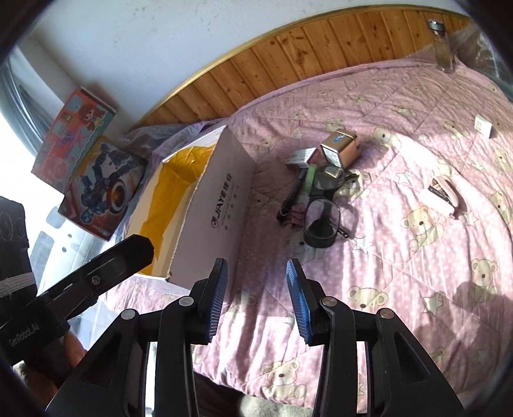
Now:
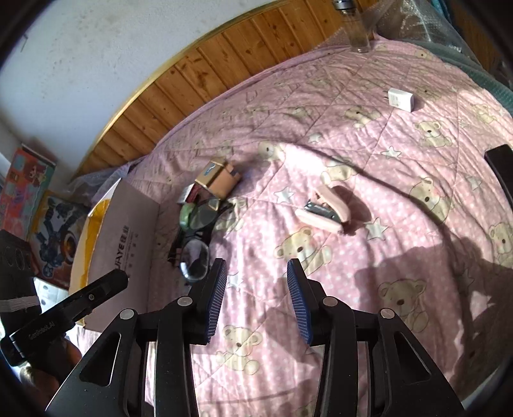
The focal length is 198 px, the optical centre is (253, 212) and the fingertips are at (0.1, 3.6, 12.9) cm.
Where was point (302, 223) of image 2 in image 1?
[421, 203]
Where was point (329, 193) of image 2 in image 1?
[444, 183]
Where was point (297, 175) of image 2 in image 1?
[413, 164]
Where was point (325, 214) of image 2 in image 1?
[443, 198]
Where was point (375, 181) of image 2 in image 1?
[470, 183]
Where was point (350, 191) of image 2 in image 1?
[454, 186]
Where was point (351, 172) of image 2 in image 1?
[455, 171]
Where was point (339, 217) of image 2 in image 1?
[452, 203]
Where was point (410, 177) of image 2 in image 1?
[489, 188]
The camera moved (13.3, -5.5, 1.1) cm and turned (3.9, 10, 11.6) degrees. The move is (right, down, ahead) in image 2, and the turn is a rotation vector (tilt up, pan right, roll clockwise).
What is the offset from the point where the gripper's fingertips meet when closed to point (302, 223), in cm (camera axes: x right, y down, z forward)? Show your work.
Same point in image 1: (421, 203)
Lens distortion: too large to triangulate
Depth ~ 23.3 cm
Right of the camera = (x - centre x) * depth / focal length = (302 - 253) * 23.3 / 198 = 5.8 cm
Down from the camera = (y - centre y) * depth / focal length = (223 - 212) * 23.3 / 198 = 1.3 cm
From the fingertips = (right, down, depth) - fingertips = (5.8, 1.3, 23.3) - (0.1, 3.6, 12.9) = (5.7, -2.3, 10.4) cm
Would closing now pinch that exact spot? no
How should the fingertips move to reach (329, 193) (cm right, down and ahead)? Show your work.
Same point in image 1: (444, 183)
Lens distortion: too large to triangulate
Depth ~ 20.9 cm
Right of the camera ~ 8.4 cm
Down from the camera ~ -2.1 cm
From the fingertips = (right, down, depth) - fingertips = (8.4, -2.1, 20.9) - (0.1, 3.6, 12.9) = (8.3, -5.7, 8.0) cm
Would closing now pinch that exact spot? no
